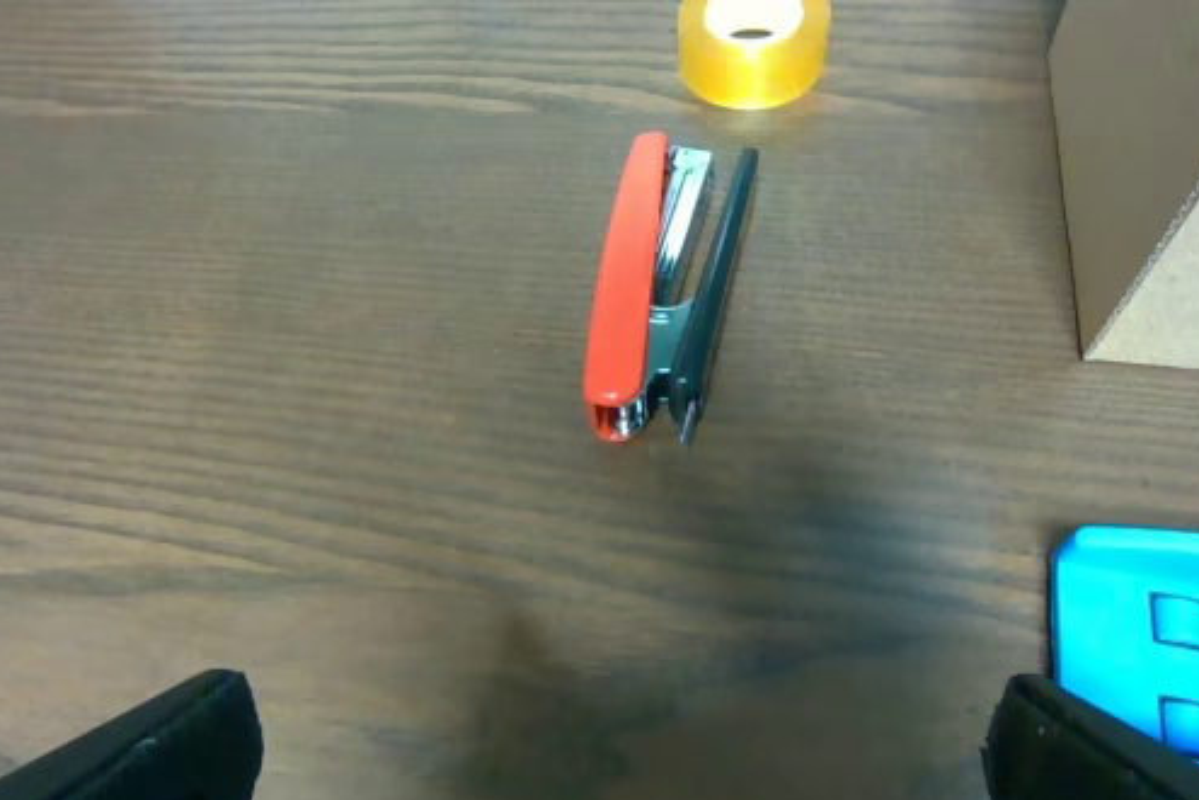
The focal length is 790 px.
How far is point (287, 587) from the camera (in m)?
0.202
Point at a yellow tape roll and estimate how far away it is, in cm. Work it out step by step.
Position in the image: (752, 40)
Edges: (679, 54), (824, 54)
Span in the image = 824 - 679 = 145 px
Physical span ≈ 5.0 cm
Depth = focal length · physical span / span in the image = 790 · 5.0 / 145 = 27.2 cm
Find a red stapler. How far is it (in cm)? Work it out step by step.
Position in the image: (650, 330)
Edges: (600, 276), (722, 304)
Span in the image = √((722 - 600)² + (304 - 276)²) = 125 px
Physical span ≈ 3.5 cm
Depth = focal length · physical span / span in the image = 790 · 3.5 / 125 = 22.1 cm
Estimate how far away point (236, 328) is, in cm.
24.8
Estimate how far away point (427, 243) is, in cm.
25.8
